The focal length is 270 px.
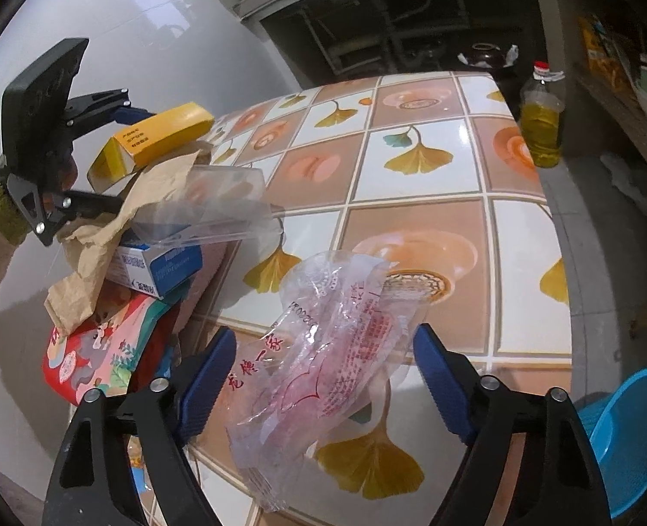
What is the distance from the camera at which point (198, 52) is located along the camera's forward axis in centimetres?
52.1

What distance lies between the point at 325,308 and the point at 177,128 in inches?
5.79

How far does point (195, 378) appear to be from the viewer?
74 millimetres

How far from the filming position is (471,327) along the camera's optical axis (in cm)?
11.0

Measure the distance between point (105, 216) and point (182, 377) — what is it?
14.7 cm

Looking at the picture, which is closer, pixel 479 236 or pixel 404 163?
pixel 479 236

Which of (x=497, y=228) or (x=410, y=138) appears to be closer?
(x=497, y=228)

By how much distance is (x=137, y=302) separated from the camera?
0.151 m

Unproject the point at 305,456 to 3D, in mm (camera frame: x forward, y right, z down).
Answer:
(109, -9, 99)

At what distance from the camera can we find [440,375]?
0.081 m

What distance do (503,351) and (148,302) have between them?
205 millimetres

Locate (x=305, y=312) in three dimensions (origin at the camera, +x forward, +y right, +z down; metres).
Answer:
(0.141, -0.010, 0.027)

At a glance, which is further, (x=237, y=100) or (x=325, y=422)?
(x=237, y=100)

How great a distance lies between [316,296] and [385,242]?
0.054 meters

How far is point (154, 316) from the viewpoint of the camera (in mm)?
139

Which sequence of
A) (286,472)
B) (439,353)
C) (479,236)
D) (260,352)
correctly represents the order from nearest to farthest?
1. (439,353)
2. (286,472)
3. (479,236)
4. (260,352)

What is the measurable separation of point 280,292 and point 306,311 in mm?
38

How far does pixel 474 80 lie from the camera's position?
207 mm

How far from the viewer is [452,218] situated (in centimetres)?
14.4

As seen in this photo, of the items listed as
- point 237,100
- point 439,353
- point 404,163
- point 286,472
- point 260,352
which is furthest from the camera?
point 237,100

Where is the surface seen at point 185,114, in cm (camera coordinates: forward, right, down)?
(14.5, -9.6, -10.3)

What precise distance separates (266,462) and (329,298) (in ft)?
0.325

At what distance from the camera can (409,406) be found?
0.104 meters
